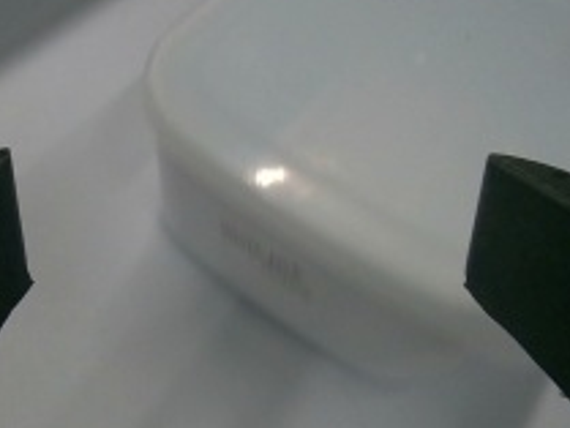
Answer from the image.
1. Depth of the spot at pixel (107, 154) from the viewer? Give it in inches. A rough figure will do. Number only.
8
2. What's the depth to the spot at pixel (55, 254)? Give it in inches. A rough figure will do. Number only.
7
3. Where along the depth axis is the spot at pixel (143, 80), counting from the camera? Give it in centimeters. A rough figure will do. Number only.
23
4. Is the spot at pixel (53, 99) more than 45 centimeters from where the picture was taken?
nope
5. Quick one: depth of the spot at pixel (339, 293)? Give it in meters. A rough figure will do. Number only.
0.19
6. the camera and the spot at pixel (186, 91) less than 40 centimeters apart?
yep
